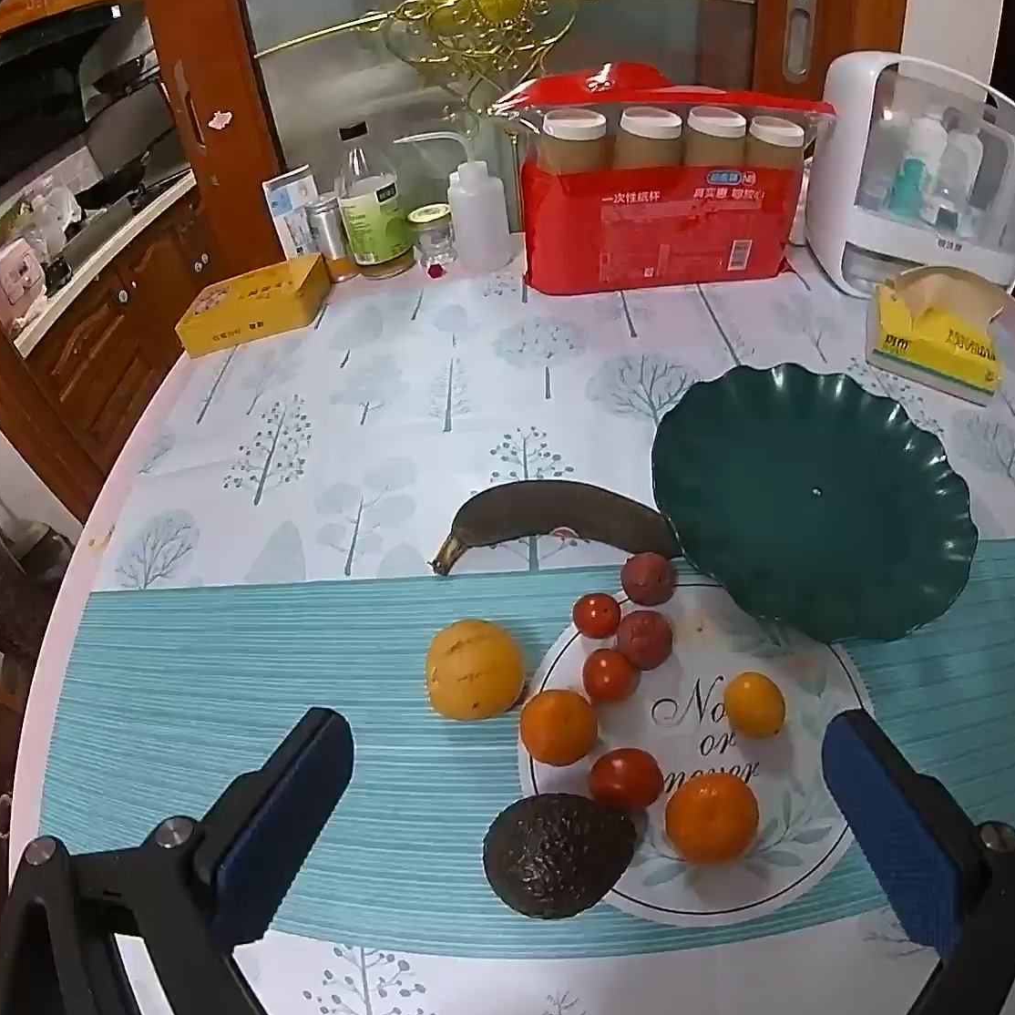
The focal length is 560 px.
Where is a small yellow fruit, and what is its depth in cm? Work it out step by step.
Pixel: (475, 663)
Opposite edges: (425, 670), (524, 670)
Size in the image = 524 − 425 = 99 px
Real size ≈ 5.0 cm
Distance from the camera = focal length × real size ÷ size in the image = 560 × 5.0 ÷ 99 = 28.3 cm
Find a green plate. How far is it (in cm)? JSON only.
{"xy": [799, 486], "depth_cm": 37.5}
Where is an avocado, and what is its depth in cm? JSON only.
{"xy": [556, 853], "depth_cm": 21.5}
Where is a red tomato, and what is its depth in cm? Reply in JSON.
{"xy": [627, 779], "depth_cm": 25.7}
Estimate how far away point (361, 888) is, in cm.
24.7
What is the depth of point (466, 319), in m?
0.516
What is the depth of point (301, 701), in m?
0.307
